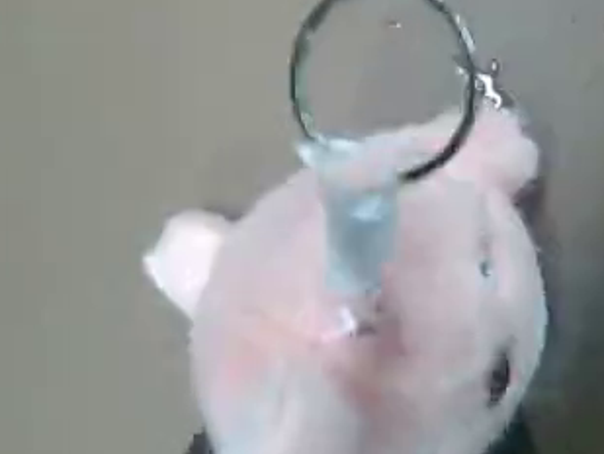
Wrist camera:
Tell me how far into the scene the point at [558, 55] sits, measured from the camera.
187mm
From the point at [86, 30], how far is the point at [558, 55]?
134mm
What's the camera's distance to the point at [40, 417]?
231mm
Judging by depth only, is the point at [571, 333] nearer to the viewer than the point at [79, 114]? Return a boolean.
true
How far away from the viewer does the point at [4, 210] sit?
235mm
